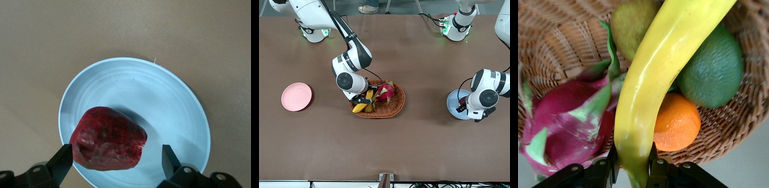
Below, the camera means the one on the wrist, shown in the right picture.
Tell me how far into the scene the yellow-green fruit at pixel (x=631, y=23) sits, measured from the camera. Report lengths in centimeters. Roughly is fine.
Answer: I'd estimate 13 cm.
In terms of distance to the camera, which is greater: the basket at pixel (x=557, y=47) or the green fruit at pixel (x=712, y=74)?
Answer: The basket is deeper.
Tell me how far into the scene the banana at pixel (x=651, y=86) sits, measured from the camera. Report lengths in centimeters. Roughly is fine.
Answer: The banana at pixel (x=651, y=86) sits about 11 cm away.
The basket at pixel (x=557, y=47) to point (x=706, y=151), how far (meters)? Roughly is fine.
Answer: Around 0.24 m, point to point.
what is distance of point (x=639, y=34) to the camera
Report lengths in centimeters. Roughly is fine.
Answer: 14 cm or so.
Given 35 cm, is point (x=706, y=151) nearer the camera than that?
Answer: Yes
